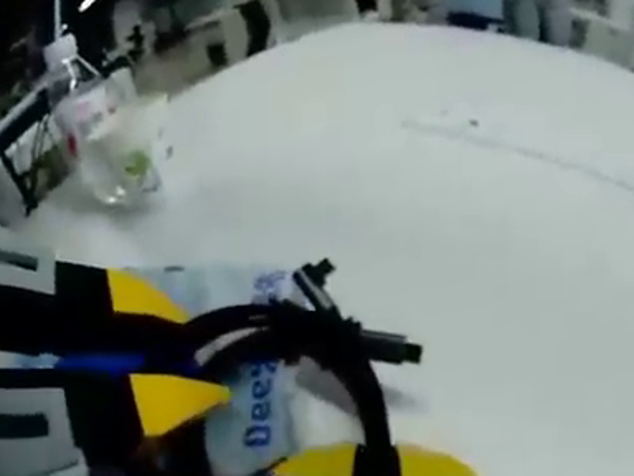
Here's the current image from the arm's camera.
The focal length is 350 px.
estimated 3D distance, pixel x=555, y=38 to pixel x=80, y=278:
265.7 cm
range pixel x=317, y=463 to pixel x=147, y=205:
26.6 cm
pixel x=555, y=38 distance to camera:
167.6 cm
depth to pixel x=246, y=223:
23.6 cm
measured depth of pixel x=317, y=463:
8.2 cm
